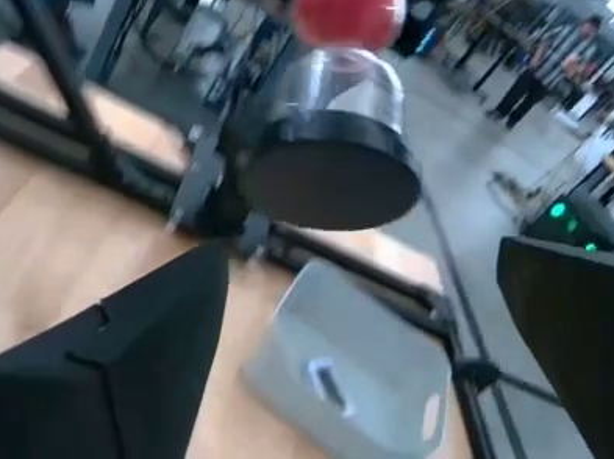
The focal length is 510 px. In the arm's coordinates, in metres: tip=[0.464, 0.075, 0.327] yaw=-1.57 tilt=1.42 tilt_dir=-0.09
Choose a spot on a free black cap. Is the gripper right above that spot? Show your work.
Free black cap: pixel (331, 177)
Where the gripper would land: below the picture
Gap right in the picture ≈ -0.011 m
Gap up in the picture ≈ 0.022 m
Picture right, in the arm's axes = (cos(yaw), sin(yaw)) = (cos(-1.57), sin(-1.57)) = (0.001, -1.000)
Picture up, in the arm's axes = (-sin(yaw), cos(yaw)) = (1.000, 0.001)
Move = gap right × picture right + gap up × picture up = -0.011 × (0.001, -1.000) + 0.022 × (1.000, 0.001) = (0.022, 0.011) m
New position = tip + move = (0.464, 0.075) + (0.022, 0.011) = (0.486, 0.086) m
Length of the move = √(0.022² + 0.011²) = 0.025 m
Lined up (within 0.02 m)? 0.025 ≥ 0.02, so no
